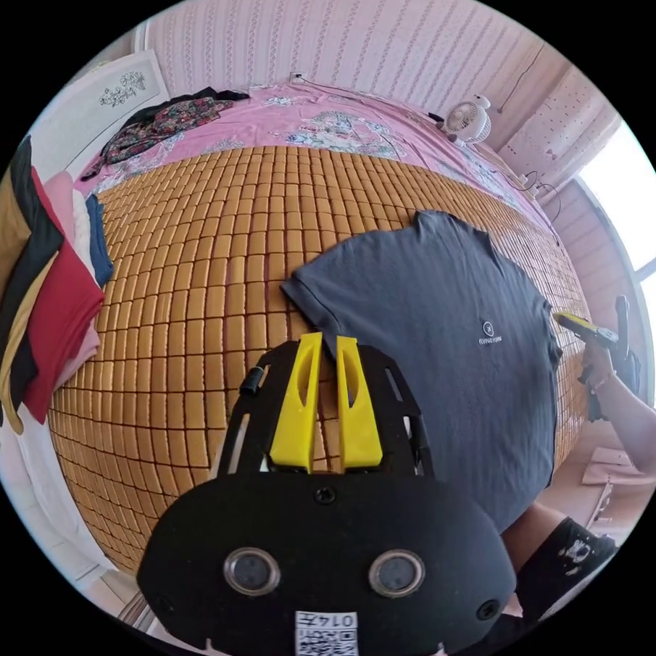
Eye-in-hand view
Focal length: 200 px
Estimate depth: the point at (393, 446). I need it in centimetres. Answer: 6.1
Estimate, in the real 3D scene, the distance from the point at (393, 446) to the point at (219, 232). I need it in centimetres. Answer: 33.7
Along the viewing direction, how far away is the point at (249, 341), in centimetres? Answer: 23.2
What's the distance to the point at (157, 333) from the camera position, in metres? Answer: 0.213
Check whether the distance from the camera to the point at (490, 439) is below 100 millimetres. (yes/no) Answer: No
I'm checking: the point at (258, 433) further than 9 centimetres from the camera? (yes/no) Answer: No
